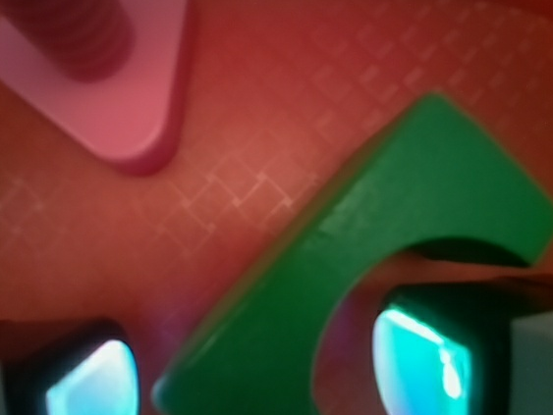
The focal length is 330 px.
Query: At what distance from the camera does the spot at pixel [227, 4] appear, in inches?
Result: It's roughly 3.4 inches from the lens.
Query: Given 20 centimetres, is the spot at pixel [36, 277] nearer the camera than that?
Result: Yes
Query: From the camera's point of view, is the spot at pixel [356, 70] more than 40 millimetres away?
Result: Yes
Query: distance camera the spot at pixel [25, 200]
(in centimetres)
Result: It's about 7.9 centimetres away.
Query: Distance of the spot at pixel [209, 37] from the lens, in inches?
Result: I'd say 3.4 inches.
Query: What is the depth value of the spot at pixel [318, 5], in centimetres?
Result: 8.9 centimetres from the camera.
